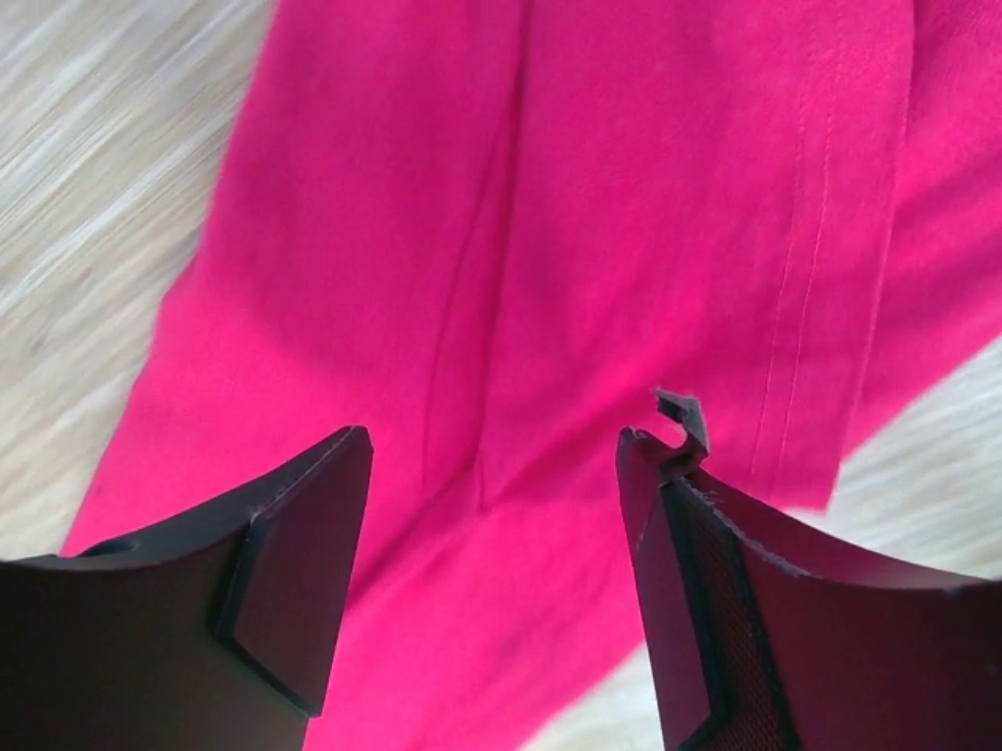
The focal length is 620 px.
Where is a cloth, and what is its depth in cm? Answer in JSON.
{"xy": [498, 219], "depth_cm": 17.7}
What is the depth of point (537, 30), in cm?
15.7
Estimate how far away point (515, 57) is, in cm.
16.0
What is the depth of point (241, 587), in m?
0.079
